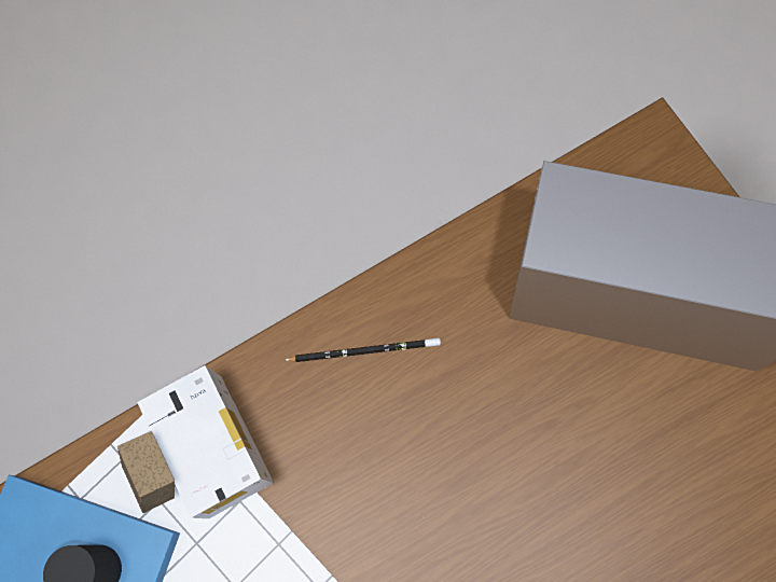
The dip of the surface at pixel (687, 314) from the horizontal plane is 90°.
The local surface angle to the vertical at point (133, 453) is 71°.
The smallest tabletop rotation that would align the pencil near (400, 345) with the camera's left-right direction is 6°.
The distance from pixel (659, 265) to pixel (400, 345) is 0.263 meters.
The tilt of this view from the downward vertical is 16°.
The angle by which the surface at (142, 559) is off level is 0°.
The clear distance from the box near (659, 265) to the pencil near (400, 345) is 0.068 meters.
